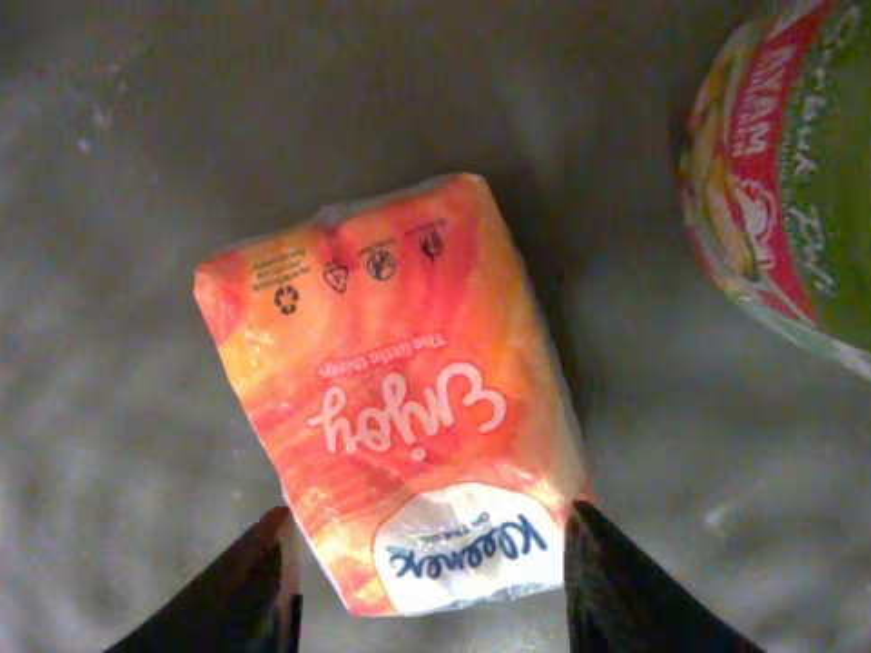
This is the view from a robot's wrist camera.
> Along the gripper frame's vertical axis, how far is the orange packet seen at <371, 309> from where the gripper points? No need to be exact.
Move the gripper 0.04 meters up.
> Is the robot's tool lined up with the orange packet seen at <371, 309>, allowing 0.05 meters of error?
yes
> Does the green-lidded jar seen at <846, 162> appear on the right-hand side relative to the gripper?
yes
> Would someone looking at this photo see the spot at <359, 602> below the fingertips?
Yes.
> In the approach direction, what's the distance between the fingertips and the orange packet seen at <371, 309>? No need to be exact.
Something like 0.01 meters.
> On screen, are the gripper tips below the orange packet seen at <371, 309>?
Yes.
